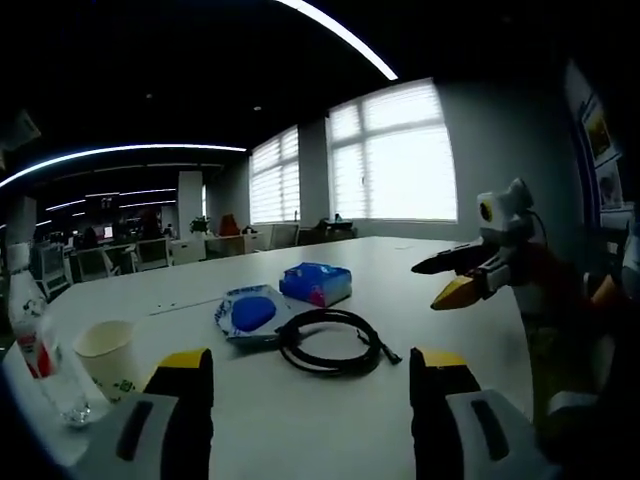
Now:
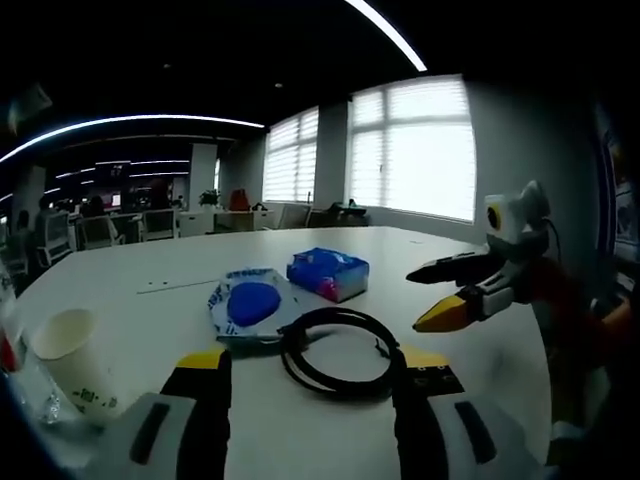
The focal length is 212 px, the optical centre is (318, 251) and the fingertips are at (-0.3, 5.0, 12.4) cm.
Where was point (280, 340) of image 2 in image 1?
[277, 337]
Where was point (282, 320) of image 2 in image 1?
[278, 323]
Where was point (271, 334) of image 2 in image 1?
[270, 333]
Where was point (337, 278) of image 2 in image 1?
[323, 287]
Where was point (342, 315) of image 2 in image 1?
[328, 314]
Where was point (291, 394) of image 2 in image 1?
[289, 376]
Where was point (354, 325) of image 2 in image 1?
[339, 322]
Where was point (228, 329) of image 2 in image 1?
[235, 333]
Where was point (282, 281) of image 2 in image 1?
[276, 294]
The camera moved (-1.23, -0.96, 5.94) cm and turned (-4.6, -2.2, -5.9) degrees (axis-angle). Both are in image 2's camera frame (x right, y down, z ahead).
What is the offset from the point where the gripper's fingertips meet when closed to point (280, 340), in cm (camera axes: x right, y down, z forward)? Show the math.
In image 1: (277, 337)
Lens distortion: small
Corrected for the turn = (277, 337) rotated by (4.6, 2.2, 5.9) degrees = (279, 313)
Shift in y = 313 - 340 = -27 px
Pixels from centre = 313 - 251 = 62 px
Depth = (focal length · move down - pixels from centre · move ahead) / shift = (212 · (-0.96) - 62 · 5.94) / (-27) = (-203.52 - 368.28) / (-27) = -571.8 / (-27) = 21.2 cm
Right of the camera ≈ -4.1 cm
Down from the camera ≈ 9.5 cm
Offset = (right, down, depth) - fingertips = (-4.1, 9.5, 21.2) - (-0.3, 5.0, 12.4) = (-3.8, 4.5, 8.8) cm
Would closing now pinch that exact spot? no
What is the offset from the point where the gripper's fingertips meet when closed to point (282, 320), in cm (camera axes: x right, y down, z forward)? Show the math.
In image 1: (278, 323)
Lens distortion: small
Corrected for the turn = (278, 323) rotated by (4.6, 2.2, 5.9) degrees = (281, 300)
Shift in y = 300 - 320 = -20 px
Pixels from centre = 300 - 251 = 49 px
Depth = (focal length · move down - pixels from centre · move ahead) / shift = (212 · (-0.96) - 49 · 5.94) / (-20) = (-203.52 - 291.06) / (-20) = -494.58 / (-20) = 24.7 cm
Right of the camera ≈ -4.4 cm
Down from the camera ≈ 8.4 cm
Offset = (right, down, depth) - fingertips = (-4.4, 8.4, 24.7) - (-0.3, 5.0, 12.4) = (-4.1, 3.4, 12.3) cm
Would closing now pinch that exact spot? no
